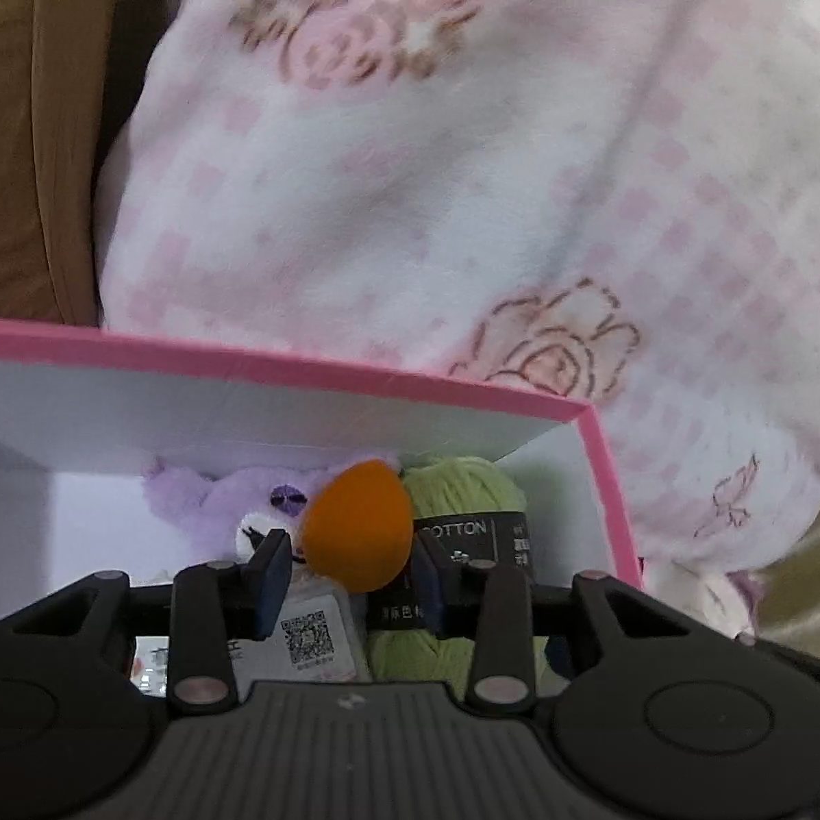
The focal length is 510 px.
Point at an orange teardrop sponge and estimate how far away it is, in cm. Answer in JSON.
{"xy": [355, 533], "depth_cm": 16.8}
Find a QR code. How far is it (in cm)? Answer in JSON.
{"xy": [306, 635], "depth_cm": 15.3}
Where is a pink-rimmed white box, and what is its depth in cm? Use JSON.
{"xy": [1, 443], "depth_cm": 16.2}
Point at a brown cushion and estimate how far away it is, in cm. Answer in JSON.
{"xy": [1, 149], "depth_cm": 11.7}
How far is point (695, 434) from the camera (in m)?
0.25
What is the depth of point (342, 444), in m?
0.19
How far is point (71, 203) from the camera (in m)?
0.16
